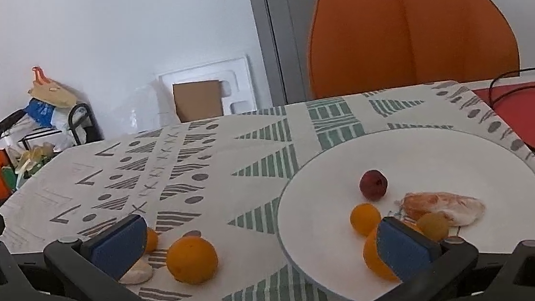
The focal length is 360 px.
<question>Which direction, right or left, would a camera pan that heads toward the white plate @ (465, 161)?</question>
<answer>Right</answer>
<question>Suppose the lens is sharp at the distance of the dark red fruit @ (373, 185). Is the orange chair @ (413, 31) blurry from being in front of the focus or behind the focus?</question>
<answer>Behind the focus</answer>
<question>Suppose you skip the pomelo segment @ (442, 206) except when it is farther from the camera than the orange chair @ (413, 31). Do you skip the pomelo segment @ (442, 206)?</question>
<answer>Yes</answer>
<question>Would taping a card over the right half of the image leave the orange chair @ (413, 31) mostly uncovered?</question>
<answer>No</answer>
<question>To crop the orange chair @ (413, 31) out of the photo while keeping the pomelo segment @ (442, 206), which edge should you trim from: bottom or top?</question>
<answer>Top</answer>
